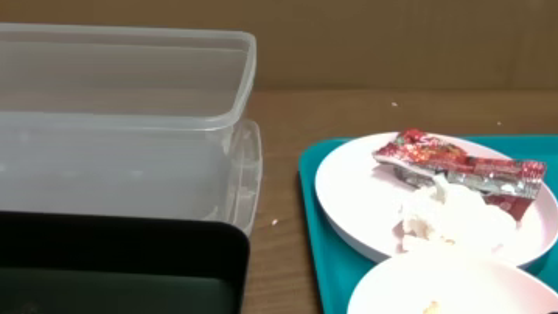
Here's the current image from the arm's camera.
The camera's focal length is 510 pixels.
The point at <421, 106> or the point at <11, 137>, farther from camera? the point at <421, 106>
What's the camera depth reading for the point at <291, 213>? Answer in centimeters. 40.4 centimetres
Taking depth into account, what's the distance between the point at <421, 106> and the point at <11, 137>? Answer in centimeters. 43.5 centimetres
Need depth of the point at <459, 198> from the camera. Answer in centimeters. 35.8 centimetres
How much more depth does the point at <296, 160> have than the point at <240, 120>? Answer in centimeters. 14.0 centimetres
How far apart, point to point, are the point at <459, 198> and the point at <240, 120>? Answer in centimeters. 16.5 centimetres
